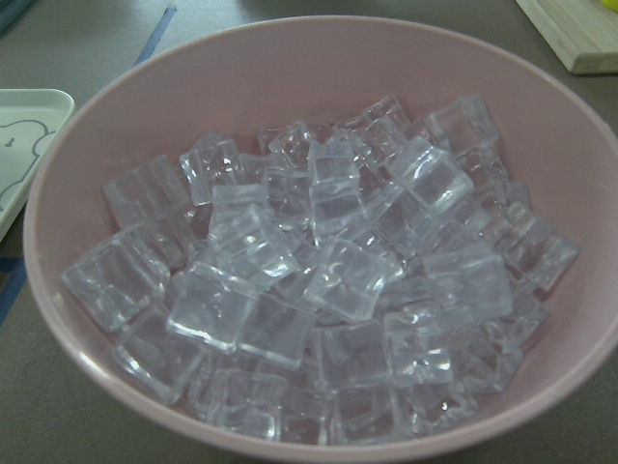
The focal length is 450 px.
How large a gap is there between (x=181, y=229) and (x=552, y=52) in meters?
0.356

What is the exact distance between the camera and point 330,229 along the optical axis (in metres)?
0.193

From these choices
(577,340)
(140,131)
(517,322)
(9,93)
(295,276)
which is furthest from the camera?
(9,93)

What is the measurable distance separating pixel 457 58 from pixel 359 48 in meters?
0.047

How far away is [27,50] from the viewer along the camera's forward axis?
1.333ft

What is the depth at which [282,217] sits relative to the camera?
20.2 centimetres

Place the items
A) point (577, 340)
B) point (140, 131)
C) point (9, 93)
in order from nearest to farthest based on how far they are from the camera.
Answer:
point (577, 340) < point (140, 131) < point (9, 93)

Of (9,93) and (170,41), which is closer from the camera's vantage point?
(9,93)

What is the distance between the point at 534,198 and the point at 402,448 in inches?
5.50

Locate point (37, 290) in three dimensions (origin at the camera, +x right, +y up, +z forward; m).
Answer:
(-0.073, -0.015, 0.121)

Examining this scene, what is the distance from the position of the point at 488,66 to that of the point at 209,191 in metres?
0.136

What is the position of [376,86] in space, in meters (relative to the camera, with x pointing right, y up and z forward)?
(0.034, 0.076, 0.231)

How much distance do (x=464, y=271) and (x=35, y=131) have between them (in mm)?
313

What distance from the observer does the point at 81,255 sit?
0.150 m

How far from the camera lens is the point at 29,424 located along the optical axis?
0.192 m

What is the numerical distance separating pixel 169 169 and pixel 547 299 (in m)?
0.156

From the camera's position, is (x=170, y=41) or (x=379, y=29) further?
(x=170, y=41)

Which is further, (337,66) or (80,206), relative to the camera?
(337,66)

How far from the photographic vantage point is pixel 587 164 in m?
0.166

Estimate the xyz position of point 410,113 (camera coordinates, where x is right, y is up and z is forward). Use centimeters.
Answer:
(5.2, 6.3, 23.3)

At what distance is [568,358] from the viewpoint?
0.118 metres

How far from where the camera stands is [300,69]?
0.229 meters

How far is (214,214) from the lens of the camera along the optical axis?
180 mm
